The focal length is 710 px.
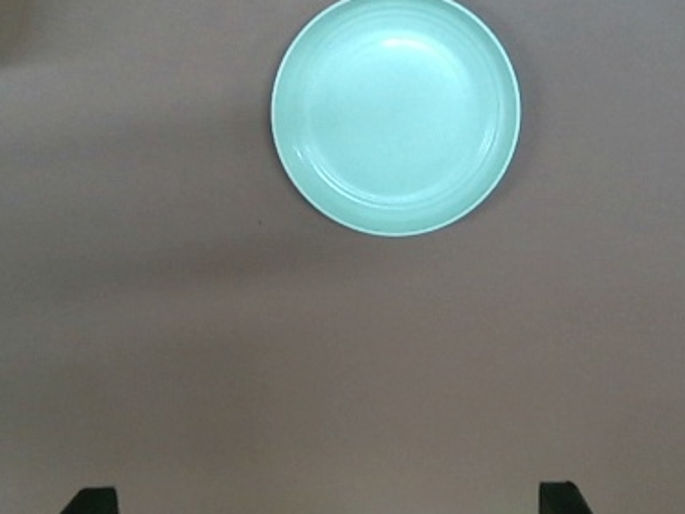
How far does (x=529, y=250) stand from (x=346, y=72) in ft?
0.713

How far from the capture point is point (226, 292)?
636 mm

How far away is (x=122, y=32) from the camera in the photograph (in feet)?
1.868

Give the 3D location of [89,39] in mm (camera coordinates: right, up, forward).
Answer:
(-203, 176, 573)

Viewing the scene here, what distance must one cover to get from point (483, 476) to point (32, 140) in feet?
1.669

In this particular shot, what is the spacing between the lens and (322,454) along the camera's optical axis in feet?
2.246

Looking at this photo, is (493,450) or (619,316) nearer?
(619,316)

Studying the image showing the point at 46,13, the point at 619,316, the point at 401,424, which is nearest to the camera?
the point at 46,13

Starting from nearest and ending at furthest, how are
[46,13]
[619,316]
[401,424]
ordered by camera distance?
[46,13] < [619,316] < [401,424]

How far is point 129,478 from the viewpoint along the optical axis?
2.325ft

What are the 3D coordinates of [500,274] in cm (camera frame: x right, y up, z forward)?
(13.8, -1.5, 61.3)

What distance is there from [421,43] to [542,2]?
3.91 inches

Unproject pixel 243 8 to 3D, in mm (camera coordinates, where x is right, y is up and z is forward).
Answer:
(-78, 197, 556)

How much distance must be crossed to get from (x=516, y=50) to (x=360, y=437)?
378mm

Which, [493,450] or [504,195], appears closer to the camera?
[504,195]

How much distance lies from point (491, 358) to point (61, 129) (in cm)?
42.2

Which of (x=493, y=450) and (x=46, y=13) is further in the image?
(x=493, y=450)

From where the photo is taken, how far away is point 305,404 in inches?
26.29

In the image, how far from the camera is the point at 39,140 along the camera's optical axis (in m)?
0.603

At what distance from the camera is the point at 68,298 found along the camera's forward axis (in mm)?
648

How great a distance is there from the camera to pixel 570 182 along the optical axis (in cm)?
58.2

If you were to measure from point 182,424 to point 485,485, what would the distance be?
0.296 meters

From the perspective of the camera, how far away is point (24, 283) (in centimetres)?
64.7
